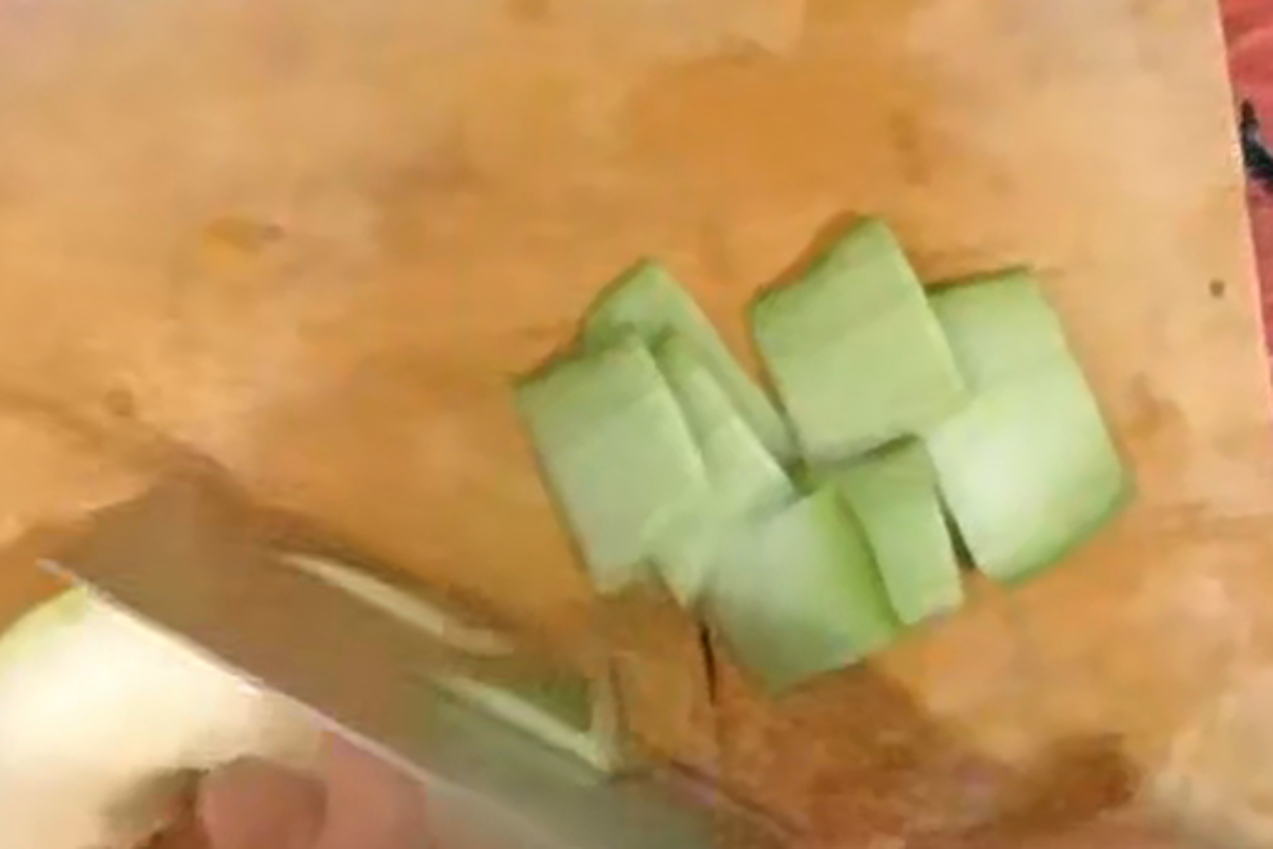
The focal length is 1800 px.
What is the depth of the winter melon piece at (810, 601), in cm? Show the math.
Endpoints: (713, 638), (868, 548)
Real size ≈ 4.8 cm
Size in pixels = sqrt((868 - 713)^2 + (638 - 548)^2) = 179 px
Depth = focal length * real size / size in pixels = 1800 * 4.8 / 179 = 48.3 cm
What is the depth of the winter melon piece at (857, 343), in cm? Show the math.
Endpoints: (832, 238), (921, 439)
Real size ≈ 5.7 cm
Size in pixels = sqrt((921 - 832)^2 + (439 - 238)^2) = 220 px
Depth = focal length * real size / size in pixels = 1800 * 5.7 / 220 = 46.6 cm
